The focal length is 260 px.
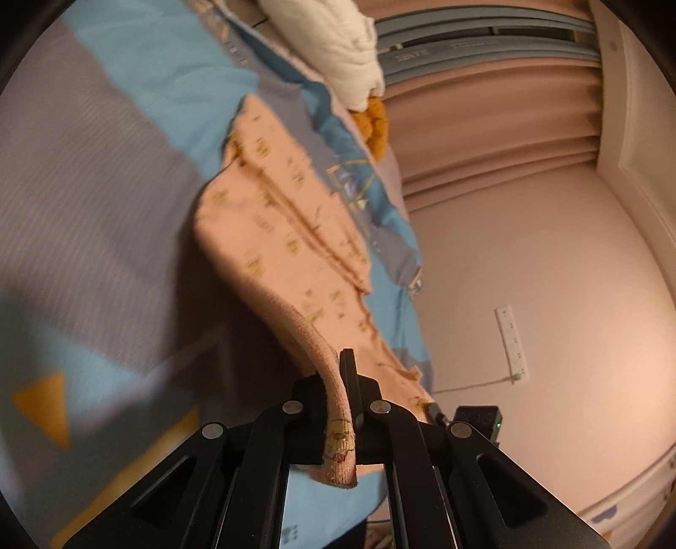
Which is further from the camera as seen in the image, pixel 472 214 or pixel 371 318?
pixel 472 214

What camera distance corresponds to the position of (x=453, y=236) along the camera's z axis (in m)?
1.475

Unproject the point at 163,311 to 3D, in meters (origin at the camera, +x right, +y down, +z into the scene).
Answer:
(-0.102, 0.013, 0.128)

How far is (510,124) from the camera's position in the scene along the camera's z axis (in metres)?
1.082

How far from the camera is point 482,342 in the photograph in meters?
1.135

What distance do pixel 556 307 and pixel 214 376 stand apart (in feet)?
4.873

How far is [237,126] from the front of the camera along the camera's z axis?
0.228 meters

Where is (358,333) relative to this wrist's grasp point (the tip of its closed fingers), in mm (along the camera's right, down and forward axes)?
(34, 33, 266)

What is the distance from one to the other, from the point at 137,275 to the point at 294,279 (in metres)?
0.173

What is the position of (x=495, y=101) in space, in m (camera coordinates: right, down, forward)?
(0.884, -1.055, 0.965)

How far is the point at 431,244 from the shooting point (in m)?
1.532

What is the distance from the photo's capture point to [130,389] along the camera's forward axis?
9.3 cm

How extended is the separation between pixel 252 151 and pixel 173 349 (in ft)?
0.696

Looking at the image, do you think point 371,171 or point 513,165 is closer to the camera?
point 371,171

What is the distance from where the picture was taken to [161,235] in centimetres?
13.8

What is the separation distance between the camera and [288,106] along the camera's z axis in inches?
15.84

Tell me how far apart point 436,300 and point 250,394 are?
4.368 ft

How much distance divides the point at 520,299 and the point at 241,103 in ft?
4.636

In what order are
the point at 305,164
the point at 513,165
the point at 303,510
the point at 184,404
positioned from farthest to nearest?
1. the point at 513,165
2. the point at 305,164
3. the point at 303,510
4. the point at 184,404

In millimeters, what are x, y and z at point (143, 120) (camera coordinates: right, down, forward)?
(-149, -130, 125)

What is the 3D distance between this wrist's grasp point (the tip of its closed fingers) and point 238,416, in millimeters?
87

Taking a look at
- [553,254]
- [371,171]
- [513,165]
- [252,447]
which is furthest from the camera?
[513,165]

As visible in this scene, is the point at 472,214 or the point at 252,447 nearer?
the point at 252,447

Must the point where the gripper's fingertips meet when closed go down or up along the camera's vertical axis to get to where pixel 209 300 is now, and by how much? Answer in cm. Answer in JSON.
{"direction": "up", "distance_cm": 2.7}

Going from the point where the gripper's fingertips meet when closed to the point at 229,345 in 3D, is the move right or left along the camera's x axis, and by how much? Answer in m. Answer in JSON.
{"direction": "left", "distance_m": 0.075}

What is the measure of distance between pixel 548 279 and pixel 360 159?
122.3 cm

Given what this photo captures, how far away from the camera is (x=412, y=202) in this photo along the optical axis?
1.654 metres
